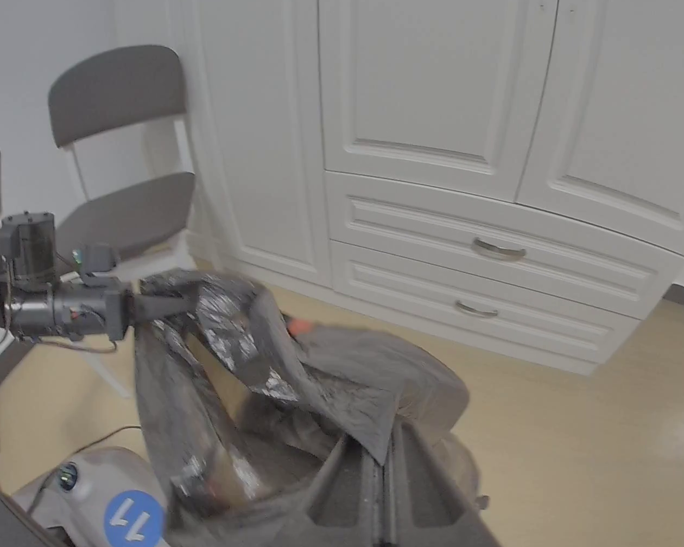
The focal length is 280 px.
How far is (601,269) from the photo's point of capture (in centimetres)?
42.2

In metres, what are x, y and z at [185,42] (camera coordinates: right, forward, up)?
(-0.415, 0.544, 0.577)

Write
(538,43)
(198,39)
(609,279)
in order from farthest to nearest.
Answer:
(198,39) → (609,279) → (538,43)

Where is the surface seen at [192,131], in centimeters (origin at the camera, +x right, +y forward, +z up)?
(-43.6, 71.4, 40.0)

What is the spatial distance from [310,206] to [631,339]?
3.743 ft

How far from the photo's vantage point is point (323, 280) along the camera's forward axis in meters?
0.83

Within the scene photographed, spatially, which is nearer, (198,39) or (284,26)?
(284,26)

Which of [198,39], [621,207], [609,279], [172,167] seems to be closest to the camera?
[621,207]

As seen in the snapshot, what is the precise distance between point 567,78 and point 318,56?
43.3cm

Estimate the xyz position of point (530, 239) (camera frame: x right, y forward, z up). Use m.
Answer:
(0.363, 0.472, 0.067)

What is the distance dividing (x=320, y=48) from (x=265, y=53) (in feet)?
0.44

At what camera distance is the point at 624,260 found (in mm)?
386

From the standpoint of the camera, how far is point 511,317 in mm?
603

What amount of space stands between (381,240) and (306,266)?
0.897 feet

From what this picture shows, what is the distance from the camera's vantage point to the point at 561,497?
1.287 feet

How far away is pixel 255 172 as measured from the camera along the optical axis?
0.70m

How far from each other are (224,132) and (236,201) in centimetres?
20.4

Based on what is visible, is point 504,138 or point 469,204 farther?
point 469,204

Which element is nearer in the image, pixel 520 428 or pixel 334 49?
pixel 334 49

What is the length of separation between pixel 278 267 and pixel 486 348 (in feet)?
2.21

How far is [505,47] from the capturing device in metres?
0.31

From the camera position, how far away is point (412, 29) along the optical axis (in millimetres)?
357

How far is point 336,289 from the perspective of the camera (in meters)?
0.83
